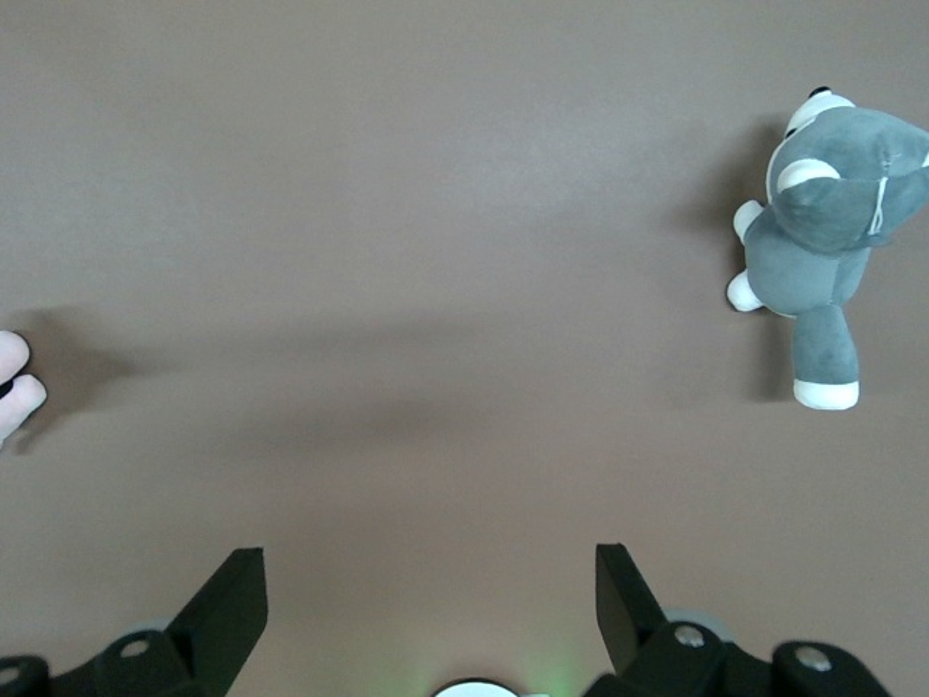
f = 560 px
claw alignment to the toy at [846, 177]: right by 30.0 centimetres, then up by 16.0 centimetres
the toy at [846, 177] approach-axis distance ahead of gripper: 27.4 centimetres
